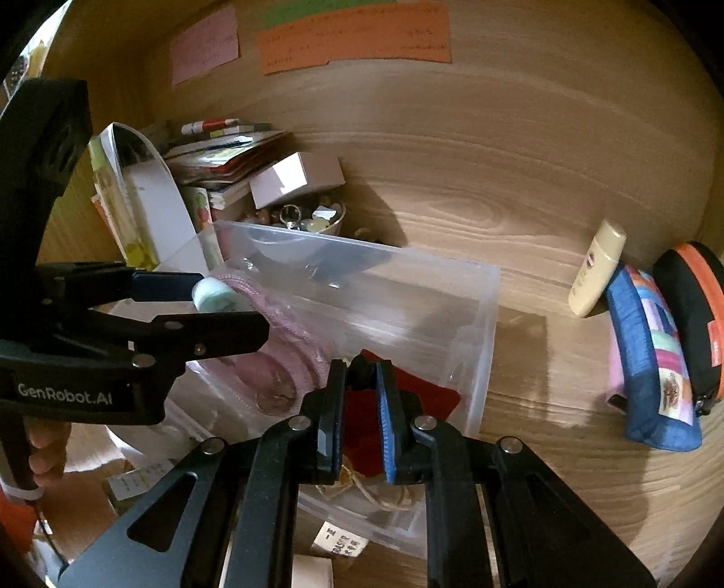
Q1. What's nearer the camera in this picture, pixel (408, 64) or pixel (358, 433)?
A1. Pixel (358, 433)

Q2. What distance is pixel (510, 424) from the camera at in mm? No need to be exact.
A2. 162 mm

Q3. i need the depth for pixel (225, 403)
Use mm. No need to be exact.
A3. 183 mm

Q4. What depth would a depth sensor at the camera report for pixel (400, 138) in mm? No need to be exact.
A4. 238 mm

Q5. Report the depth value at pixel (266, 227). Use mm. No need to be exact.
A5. 222 mm

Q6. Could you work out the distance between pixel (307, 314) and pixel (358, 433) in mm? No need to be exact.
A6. 135 mm

